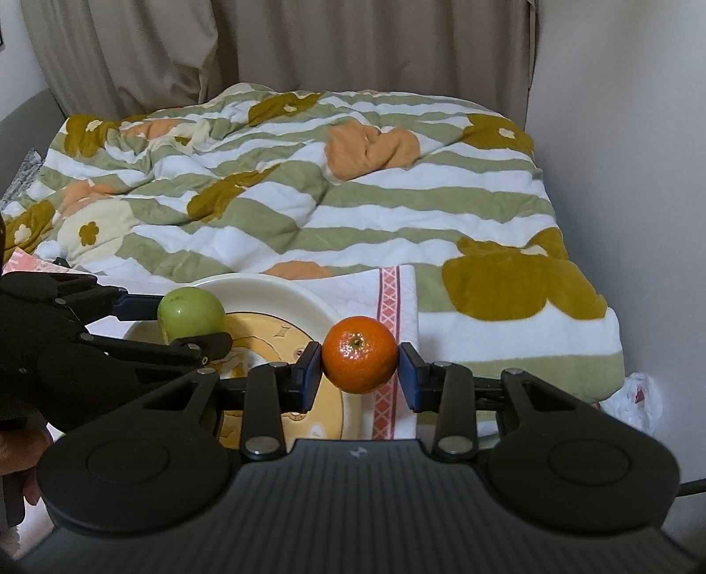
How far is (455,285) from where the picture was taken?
40.7cm

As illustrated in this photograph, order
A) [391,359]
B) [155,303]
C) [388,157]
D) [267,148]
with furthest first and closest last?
[267,148] → [388,157] → [155,303] → [391,359]

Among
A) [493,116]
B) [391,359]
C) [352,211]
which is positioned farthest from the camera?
[493,116]

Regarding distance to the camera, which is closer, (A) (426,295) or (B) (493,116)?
(A) (426,295)

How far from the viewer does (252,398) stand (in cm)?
7.8

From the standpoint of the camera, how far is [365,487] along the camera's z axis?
47 millimetres

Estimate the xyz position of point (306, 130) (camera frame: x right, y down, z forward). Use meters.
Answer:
(-0.136, -0.383, 0.834)

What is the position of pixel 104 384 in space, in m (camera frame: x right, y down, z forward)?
(-0.100, 0.045, 0.097)

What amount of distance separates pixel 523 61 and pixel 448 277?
0.936 meters

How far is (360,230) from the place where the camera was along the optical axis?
0.594 meters

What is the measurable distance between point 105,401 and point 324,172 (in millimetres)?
629

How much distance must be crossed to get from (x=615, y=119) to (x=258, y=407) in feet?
2.638

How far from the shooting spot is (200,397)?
2.92 inches

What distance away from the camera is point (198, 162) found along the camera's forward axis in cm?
77.7

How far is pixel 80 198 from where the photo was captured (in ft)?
2.298

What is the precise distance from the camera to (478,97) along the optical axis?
43.46 inches

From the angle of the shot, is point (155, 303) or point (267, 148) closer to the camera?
point (155, 303)

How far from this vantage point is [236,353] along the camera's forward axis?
232mm

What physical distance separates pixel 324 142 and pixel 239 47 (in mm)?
745

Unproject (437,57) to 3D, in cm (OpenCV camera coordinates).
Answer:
(29.5, -78.9, 101.0)

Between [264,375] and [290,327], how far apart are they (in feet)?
0.498

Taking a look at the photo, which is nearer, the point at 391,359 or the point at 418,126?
the point at 391,359

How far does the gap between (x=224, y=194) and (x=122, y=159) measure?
0.508 meters
